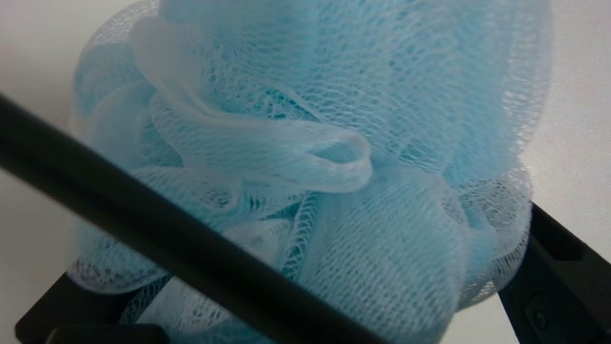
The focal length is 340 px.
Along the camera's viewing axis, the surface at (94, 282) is 6.3 cm out.
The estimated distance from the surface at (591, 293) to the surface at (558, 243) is 1.6 cm.
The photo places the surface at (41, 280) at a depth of 15.8 cm.
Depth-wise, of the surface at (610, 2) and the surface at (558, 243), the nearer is the surface at (558, 243).
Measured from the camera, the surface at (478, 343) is 16.4 cm away.
